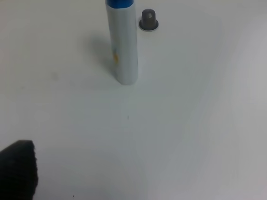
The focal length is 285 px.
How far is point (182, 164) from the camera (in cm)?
36.6
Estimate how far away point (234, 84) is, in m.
0.449
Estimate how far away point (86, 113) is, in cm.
40.8
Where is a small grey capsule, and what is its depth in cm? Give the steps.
Location: (148, 19)
Edges: (148, 8), (148, 30)
Size in pixels = 30 − 8 = 22 px
True size ≈ 3.8 cm
Depth = focal length × true size ÷ size in pixels = 285 × 3.8 ÷ 22 = 49.2 cm
